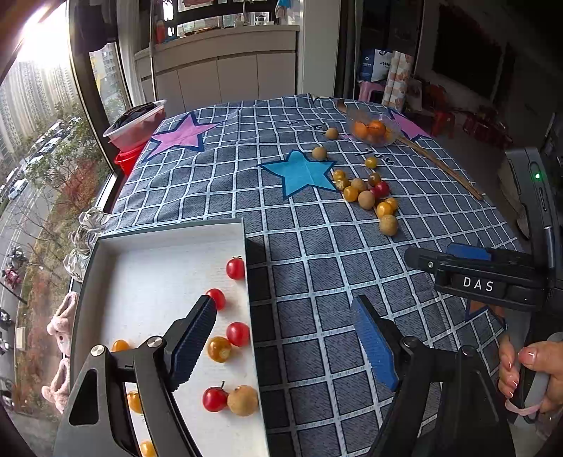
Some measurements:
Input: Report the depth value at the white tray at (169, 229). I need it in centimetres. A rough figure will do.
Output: Around 23 centimetres
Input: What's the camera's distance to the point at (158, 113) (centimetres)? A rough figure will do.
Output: Around 81 centimetres
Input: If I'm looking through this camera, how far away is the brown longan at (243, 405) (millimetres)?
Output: Around 130 millimetres
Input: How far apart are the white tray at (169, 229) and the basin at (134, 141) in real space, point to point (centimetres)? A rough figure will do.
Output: Around 97 centimetres
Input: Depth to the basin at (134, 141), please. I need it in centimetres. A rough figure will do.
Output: Around 81 centimetres
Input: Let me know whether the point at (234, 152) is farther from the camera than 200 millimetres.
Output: Yes
